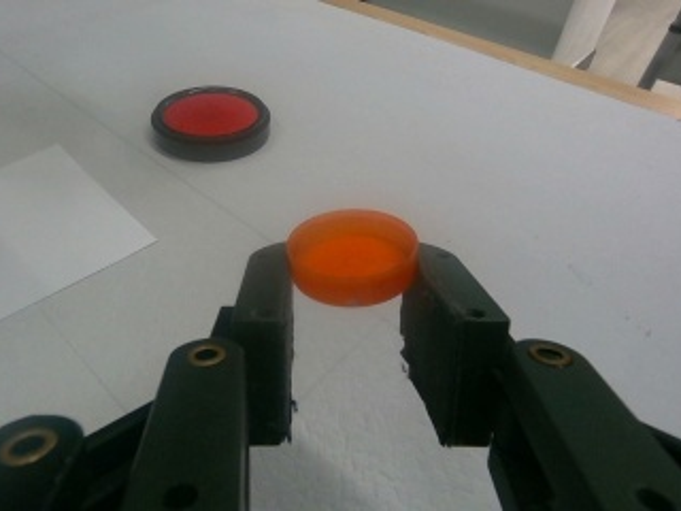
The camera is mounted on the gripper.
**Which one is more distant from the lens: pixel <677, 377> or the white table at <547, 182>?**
The white table at <547, 182>

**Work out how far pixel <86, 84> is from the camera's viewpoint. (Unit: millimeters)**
Approx. 305 millimetres

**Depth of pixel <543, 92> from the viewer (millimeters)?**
Approx. 356 millimetres

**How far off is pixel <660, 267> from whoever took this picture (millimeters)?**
Approx. 225 millimetres

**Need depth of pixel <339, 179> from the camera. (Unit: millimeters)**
Approx. 251 millimetres

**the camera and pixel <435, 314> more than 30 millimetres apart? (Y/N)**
Y

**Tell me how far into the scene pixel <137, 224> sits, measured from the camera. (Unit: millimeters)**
Approx. 210 millimetres

